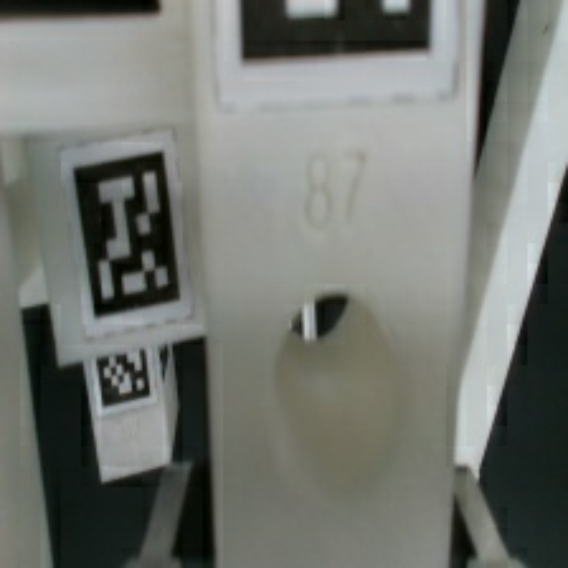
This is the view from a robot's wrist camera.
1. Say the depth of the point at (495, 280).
7.0 inches
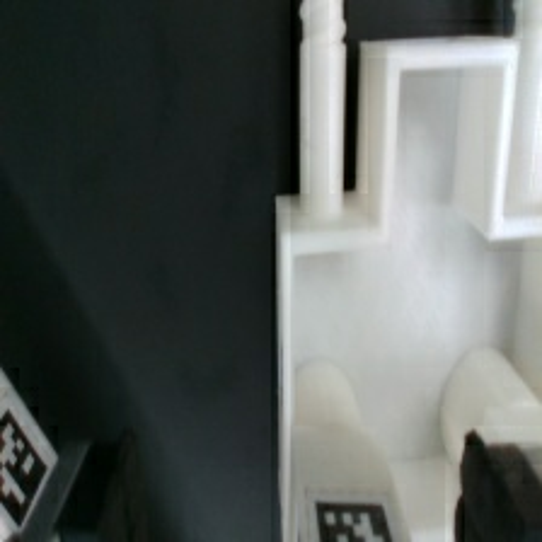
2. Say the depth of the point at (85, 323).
6.0 inches
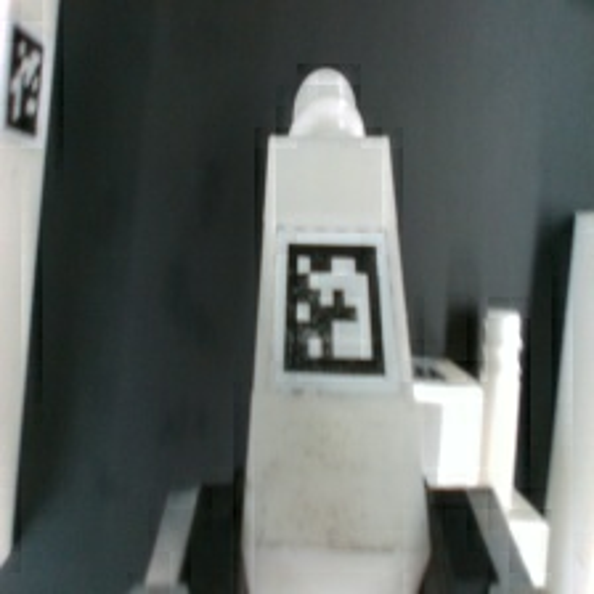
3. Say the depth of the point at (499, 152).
7.0 inches
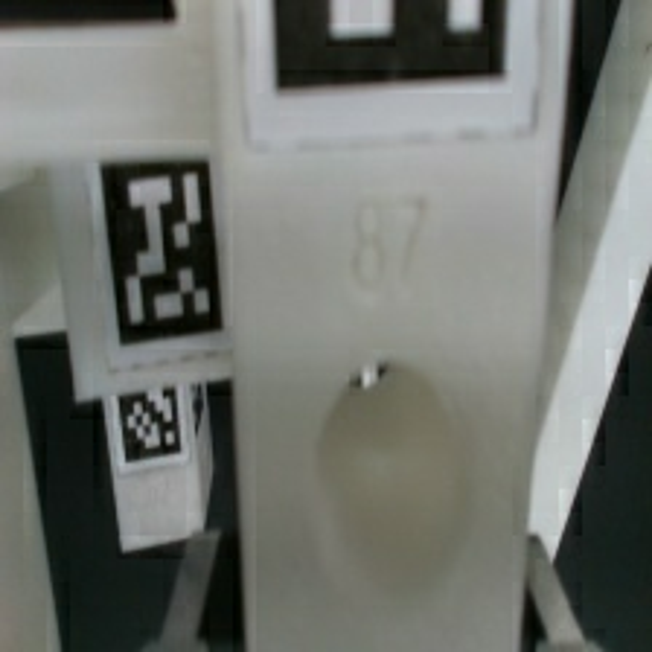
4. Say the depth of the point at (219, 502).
8.1 inches
